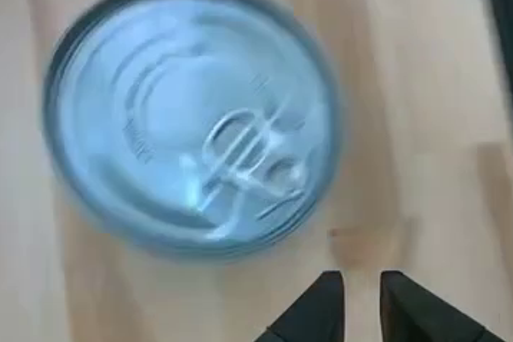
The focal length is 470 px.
How much distance separates the camera from the silver tin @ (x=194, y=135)?
Around 12.6 cm.
Gripper pointing at the silver tin with under 2 cm of offset from its axis?
No.
